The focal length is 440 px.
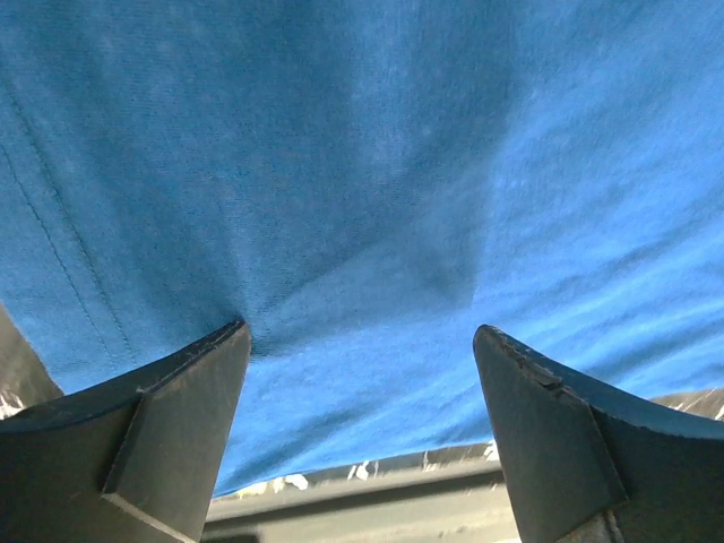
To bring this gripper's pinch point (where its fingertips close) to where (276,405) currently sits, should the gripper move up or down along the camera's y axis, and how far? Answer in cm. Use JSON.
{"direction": "down", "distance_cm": 3.4}

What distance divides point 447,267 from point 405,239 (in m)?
0.021

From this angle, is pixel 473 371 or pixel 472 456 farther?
pixel 472 456

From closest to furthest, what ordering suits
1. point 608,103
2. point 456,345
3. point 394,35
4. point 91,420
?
point 91,420, point 394,35, point 608,103, point 456,345

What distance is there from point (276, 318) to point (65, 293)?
0.062m

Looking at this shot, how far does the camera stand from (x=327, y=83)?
0.330ft

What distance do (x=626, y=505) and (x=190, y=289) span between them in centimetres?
11.9

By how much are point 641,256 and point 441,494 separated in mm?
198

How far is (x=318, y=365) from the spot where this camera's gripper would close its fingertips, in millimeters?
29

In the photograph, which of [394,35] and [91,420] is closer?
[91,420]

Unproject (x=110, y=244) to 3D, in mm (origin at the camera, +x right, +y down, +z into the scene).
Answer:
(-69, -8, 119)

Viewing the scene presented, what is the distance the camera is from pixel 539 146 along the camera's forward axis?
12.2 centimetres

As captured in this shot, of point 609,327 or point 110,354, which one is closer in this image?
point 110,354

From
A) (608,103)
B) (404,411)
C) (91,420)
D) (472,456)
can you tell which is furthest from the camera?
(472,456)

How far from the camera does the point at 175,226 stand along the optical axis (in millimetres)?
119

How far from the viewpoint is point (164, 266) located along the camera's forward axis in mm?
127

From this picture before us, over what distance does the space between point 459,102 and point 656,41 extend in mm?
51

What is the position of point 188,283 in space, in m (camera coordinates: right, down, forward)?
(-0.053, 0.002, 0.132)

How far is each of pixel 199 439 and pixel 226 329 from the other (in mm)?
33

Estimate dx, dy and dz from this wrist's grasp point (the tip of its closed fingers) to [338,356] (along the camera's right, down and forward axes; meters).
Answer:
(-0.008, 0.012, 0.019)

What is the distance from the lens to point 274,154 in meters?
0.110

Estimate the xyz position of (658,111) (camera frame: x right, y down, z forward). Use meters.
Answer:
(0.082, -0.046, 0.121)

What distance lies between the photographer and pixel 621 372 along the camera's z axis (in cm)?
21.6

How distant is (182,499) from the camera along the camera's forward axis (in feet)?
0.326

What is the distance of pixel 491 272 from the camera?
15.2 cm

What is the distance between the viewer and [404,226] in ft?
0.435

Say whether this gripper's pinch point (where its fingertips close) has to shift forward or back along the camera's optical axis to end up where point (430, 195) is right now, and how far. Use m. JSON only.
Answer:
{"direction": "back", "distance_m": 0.023}
